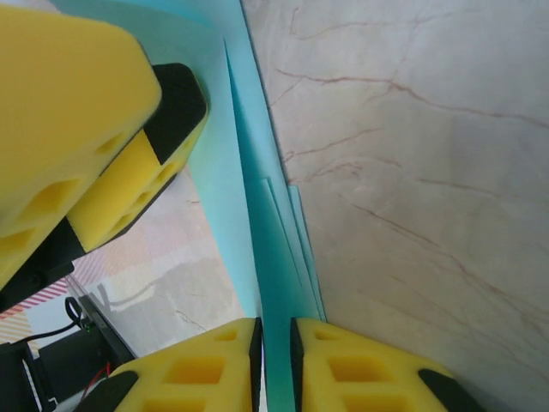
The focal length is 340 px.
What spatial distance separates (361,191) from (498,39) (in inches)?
1.26

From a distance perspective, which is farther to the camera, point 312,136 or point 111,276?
point 111,276

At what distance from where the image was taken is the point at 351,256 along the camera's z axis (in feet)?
0.242

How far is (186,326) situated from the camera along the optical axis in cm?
17.2

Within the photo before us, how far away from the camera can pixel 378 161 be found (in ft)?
0.203

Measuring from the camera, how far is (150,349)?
0.253 metres

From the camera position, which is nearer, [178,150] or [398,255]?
[398,255]

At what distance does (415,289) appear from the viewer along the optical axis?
2.51 inches

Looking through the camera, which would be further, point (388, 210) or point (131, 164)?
point (131, 164)

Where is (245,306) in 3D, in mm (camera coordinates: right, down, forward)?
(-8, 34, 116)

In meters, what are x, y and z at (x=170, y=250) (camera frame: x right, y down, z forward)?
(-0.047, 0.020, 0.157)

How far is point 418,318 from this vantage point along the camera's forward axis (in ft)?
0.214

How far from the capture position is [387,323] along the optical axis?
0.234 feet

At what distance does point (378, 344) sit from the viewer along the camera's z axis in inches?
2.82

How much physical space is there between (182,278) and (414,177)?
125mm

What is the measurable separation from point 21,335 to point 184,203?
2.189ft

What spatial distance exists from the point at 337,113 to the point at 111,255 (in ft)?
0.801
